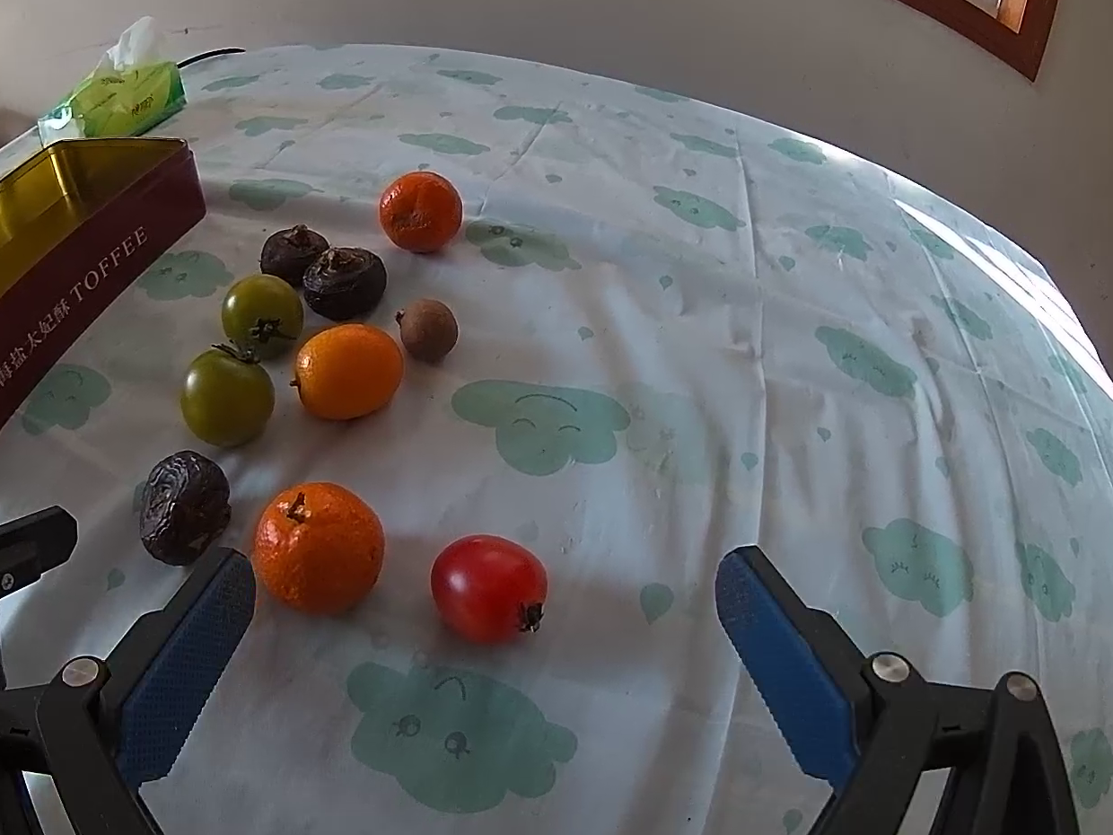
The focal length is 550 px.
### what is distance between the red tomato seen at column 487, row 586 and the cloud-print cloth seen at column 726, row 335
A) 6.0 cm
B) 10.5 cm
C) 3.4 cm
D) 18.3 cm
D) 18.3 cm

### What's the z-distance of the cloud-print cloth seen at column 726, row 335 from the camera?
A) 52.9 cm
B) 25.8 cm
B) 25.8 cm

### Work out how far the red tomato seen at column 487, row 586 is from the camera's viewpoint.
A) 31.4 cm
B) 14.6 cm
C) 67.4 cm
D) 144.9 cm
B) 14.6 cm

### What gripper opening do I need for the red tomato seen at column 487, row 586?
A) 6.0 cm
B) 3.3 cm
B) 3.3 cm

